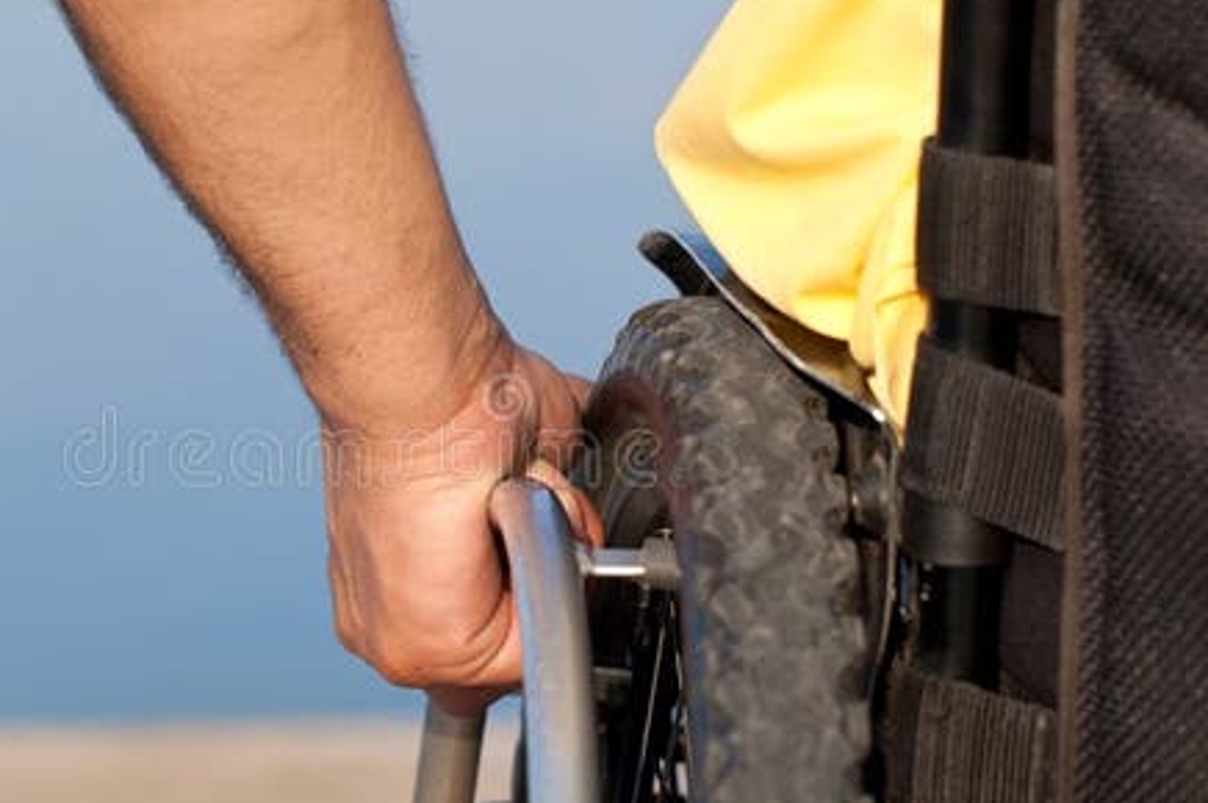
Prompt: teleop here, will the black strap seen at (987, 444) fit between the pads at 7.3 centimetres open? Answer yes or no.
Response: yes

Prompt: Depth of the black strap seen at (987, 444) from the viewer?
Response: ~175 centimetres

